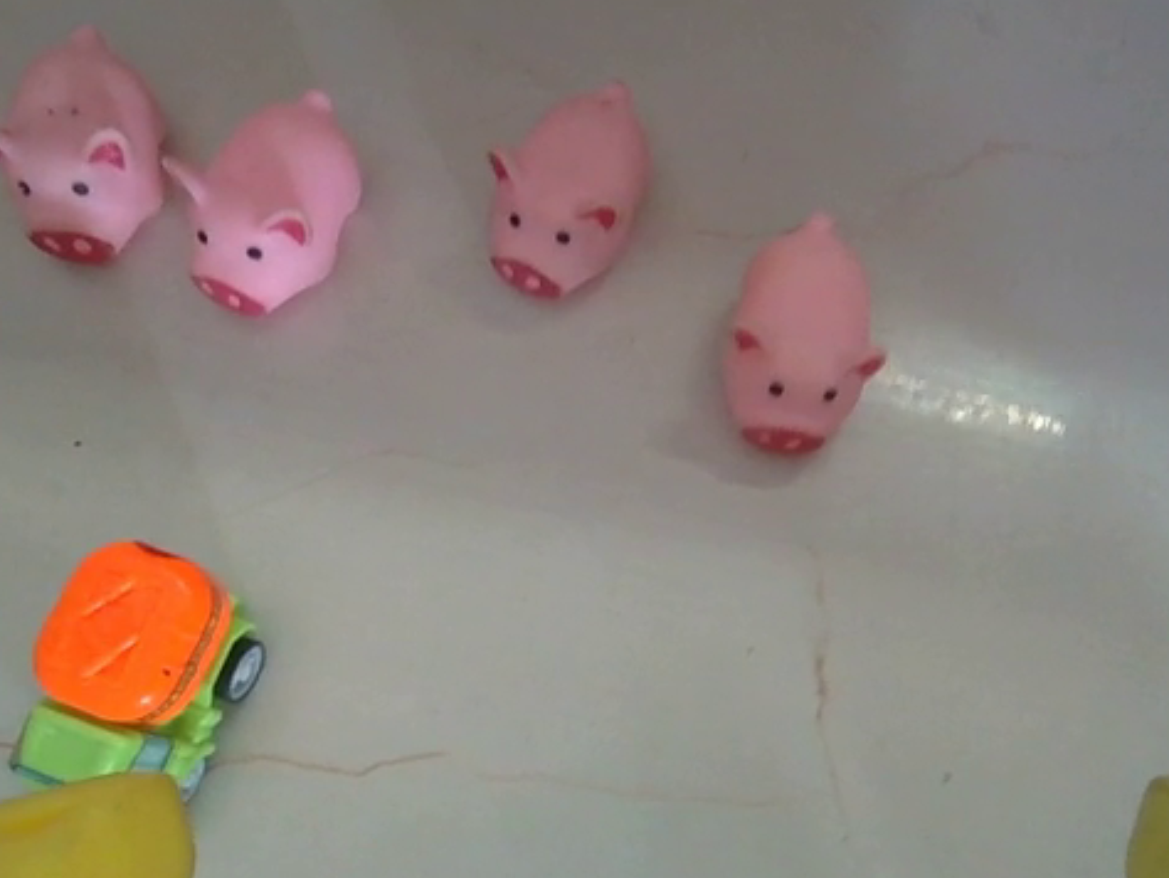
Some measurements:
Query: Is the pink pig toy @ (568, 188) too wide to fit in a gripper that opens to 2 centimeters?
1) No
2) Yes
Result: 2
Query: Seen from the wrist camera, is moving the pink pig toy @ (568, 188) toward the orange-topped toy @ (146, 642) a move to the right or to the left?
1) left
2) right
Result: 1
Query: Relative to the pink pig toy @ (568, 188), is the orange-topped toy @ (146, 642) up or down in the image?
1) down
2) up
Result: 1
